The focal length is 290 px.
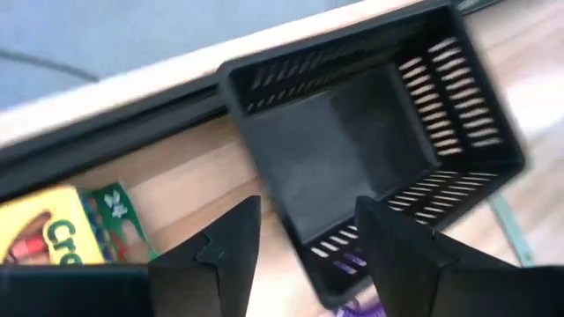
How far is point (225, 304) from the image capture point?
0.065m

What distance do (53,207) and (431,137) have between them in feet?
0.730

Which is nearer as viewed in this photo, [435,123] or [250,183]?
[250,183]

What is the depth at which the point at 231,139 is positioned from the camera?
0.164 meters

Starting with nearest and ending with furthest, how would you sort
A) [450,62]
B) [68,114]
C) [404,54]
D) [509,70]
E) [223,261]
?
[223,261] → [68,114] → [450,62] → [404,54] → [509,70]

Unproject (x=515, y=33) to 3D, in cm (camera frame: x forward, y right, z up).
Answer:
(26.2, 21.4, 11.9)

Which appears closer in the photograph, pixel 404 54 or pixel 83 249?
pixel 83 249

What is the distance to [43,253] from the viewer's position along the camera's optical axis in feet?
0.352

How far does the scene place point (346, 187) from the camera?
7.20 inches

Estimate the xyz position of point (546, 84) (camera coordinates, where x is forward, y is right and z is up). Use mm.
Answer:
(266, 247, 72)

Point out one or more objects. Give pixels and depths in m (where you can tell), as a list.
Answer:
- black mesh tray (370, 140)
- crayon box (61, 231): 0.110 m

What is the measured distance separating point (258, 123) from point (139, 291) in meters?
0.141

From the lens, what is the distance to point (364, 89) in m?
0.198

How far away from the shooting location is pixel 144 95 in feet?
0.486

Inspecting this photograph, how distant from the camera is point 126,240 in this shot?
0.138 meters

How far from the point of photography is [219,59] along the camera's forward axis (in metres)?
0.164

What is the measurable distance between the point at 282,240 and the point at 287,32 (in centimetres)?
13.1

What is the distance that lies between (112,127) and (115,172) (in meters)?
0.025
